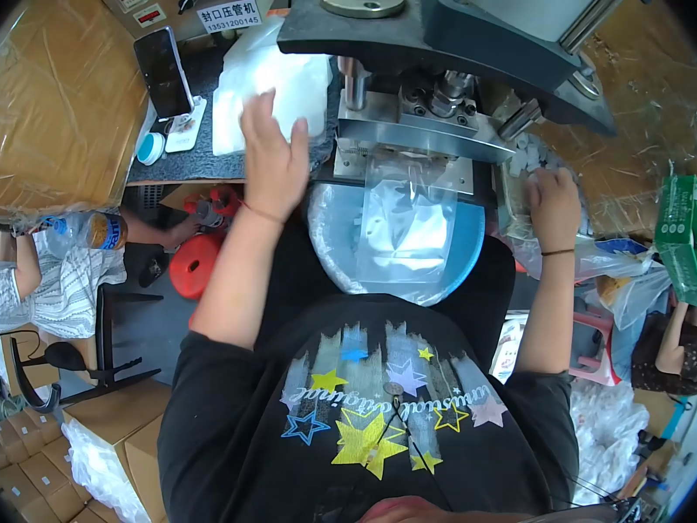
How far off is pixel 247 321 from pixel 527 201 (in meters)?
0.47

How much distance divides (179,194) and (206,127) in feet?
1.92

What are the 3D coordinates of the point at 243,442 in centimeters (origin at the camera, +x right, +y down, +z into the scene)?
(-9.5, 16.6, 19.2)

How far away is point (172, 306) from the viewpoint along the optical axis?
1054 millimetres

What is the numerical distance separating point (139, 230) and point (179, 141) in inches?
30.50

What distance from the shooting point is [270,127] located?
0.873 feet

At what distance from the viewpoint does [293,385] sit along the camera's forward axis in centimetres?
29.0

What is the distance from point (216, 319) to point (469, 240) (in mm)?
507

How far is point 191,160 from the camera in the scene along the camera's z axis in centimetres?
38.0

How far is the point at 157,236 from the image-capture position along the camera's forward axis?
93.3 cm

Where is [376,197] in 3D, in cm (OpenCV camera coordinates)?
(3.6, -8.1, 33.7)

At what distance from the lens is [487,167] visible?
0.41m

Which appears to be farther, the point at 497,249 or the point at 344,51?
the point at 497,249

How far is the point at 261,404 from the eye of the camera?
24.8 centimetres

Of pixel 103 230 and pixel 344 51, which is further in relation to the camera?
pixel 103 230

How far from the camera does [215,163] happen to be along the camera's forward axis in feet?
1.25

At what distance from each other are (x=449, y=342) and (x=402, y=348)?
91 millimetres

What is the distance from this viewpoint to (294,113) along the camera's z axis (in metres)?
0.37

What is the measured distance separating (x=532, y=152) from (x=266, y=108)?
42.8 cm

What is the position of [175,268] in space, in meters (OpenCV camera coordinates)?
(-0.684, 0.029, 0.915)
